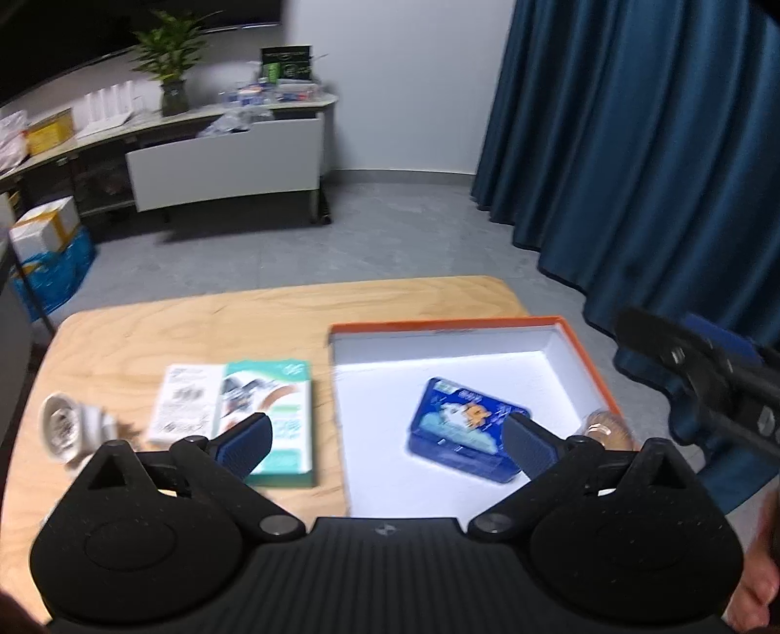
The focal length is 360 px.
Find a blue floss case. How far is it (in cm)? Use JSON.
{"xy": [463, 431], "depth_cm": 24.4}
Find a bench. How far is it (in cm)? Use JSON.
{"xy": [272, 317], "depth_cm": 35.3}
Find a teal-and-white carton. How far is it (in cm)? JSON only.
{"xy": [286, 423], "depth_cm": 23.7}
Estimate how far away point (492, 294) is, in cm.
41.4
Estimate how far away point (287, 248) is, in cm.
110.3
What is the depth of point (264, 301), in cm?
36.8
